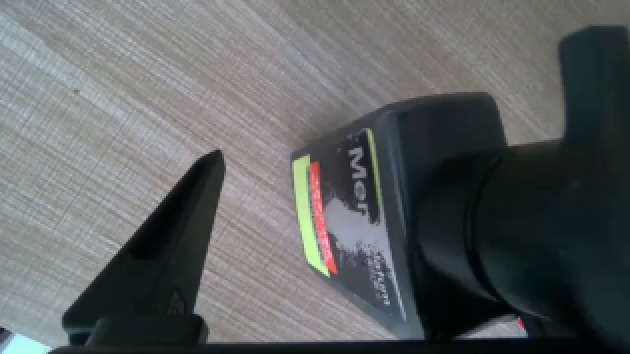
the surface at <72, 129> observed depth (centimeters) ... 15.4
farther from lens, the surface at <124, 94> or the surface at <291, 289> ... surface at <291, 289>
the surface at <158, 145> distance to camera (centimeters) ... 16.1
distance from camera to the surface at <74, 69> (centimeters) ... 15.0
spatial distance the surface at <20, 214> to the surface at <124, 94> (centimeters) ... 7.9
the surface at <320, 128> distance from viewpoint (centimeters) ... 17.2
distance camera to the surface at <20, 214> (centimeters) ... 15.7
